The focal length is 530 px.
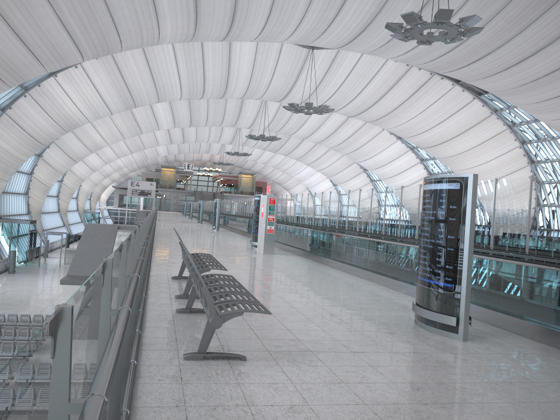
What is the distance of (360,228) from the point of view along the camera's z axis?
16.3m

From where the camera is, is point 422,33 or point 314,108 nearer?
point 422,33

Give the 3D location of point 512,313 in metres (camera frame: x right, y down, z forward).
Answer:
(2.99, 1.33, 6.89)

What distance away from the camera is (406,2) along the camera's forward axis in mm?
27497

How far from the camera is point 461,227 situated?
6.06 meters

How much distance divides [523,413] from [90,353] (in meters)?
3.24

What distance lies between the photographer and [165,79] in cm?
4302

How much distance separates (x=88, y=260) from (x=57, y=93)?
20281mm

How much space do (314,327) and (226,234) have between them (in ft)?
69.8

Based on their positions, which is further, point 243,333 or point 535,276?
point 535,276

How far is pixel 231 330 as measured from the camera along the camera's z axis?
226 inches

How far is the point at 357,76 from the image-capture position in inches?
1755

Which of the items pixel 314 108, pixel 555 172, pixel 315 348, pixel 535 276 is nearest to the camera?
pixel 315 348

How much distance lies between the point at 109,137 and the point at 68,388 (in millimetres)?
64033

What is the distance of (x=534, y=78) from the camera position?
107ft

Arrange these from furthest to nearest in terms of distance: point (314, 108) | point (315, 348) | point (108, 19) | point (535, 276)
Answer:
point (314, 108) > point (108, 19) > point (535, 276) > point (315, 348)

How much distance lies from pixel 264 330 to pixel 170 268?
5512 millimetres

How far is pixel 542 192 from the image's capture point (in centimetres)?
865

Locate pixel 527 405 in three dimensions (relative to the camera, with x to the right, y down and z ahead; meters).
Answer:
(1.83, 1.44, 3.96)

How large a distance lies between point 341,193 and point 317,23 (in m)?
15.0

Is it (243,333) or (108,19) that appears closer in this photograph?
(243,333)

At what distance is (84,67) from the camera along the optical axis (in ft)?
128

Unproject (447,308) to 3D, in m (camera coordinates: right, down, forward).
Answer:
(1.92, 1.13, 6.15)
